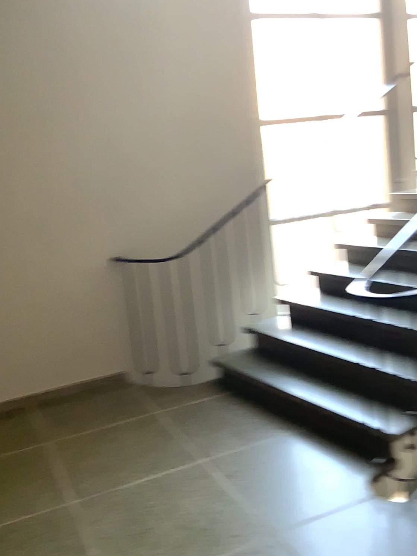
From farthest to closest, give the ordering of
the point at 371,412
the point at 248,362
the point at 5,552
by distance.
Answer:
the point at 248,362, the point at 371,412, the point at 5,552

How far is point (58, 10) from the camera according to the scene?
390 cm

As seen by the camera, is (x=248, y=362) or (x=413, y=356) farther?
(x=248, y=362)

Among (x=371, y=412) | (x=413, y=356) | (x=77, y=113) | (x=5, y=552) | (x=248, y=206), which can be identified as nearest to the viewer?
(x=5, y=552)

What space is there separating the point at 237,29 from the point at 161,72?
718mm

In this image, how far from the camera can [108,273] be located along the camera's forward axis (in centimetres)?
432

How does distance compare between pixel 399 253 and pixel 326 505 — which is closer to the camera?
pixel 326 505

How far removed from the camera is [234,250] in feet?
15.4

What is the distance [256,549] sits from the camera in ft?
7.85

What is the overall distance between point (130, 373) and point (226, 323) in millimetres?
837

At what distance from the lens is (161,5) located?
13.8 ft

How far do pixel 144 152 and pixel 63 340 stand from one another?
1.46 metres

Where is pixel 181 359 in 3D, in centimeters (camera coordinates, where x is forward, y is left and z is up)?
(446, 20, -61)

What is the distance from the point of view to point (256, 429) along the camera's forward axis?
136 inches

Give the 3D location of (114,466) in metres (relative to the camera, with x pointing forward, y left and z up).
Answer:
(3.17, 0.49, -0.98)

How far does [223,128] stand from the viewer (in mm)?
4533

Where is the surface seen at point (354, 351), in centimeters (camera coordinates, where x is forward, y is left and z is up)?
(360, -88, -44)

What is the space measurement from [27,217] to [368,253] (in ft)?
8.84

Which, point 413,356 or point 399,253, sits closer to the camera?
point 413,356

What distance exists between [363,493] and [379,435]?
0.89 ft

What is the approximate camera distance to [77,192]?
4.13m

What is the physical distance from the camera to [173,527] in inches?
102

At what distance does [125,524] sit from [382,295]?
86.1 inches
